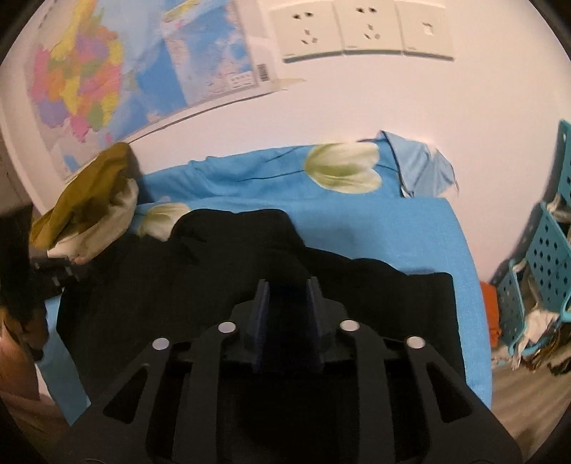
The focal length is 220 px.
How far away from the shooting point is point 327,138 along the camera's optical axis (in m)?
0.330

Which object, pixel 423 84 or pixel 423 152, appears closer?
pixel 423 84

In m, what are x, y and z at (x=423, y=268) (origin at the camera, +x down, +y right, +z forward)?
(0.039, 0.140, 0.191)

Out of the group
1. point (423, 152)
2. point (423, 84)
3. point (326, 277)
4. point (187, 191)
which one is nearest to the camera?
point (326, 277)

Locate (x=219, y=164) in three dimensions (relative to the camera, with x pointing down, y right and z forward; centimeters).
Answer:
(-12.1, -12.4, 38.4)

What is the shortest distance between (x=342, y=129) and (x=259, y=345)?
12.91 inches

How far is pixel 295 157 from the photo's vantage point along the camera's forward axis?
35.0 centimetres

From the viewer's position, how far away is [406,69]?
214 mm

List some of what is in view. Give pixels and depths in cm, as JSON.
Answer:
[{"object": "blue bedsheet", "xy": [375, 221], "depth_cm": 24.9}]

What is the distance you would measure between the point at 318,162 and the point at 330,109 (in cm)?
8.9

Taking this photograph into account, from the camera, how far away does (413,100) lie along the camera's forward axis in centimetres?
24.6

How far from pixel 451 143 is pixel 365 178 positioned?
0.569ft

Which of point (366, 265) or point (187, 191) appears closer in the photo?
point (366, 265)

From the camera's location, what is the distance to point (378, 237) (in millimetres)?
233

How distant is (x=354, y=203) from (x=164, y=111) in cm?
37.6

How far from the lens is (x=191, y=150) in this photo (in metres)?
0.390

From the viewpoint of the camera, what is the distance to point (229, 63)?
0.846 ft

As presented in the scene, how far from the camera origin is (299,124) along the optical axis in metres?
0.322
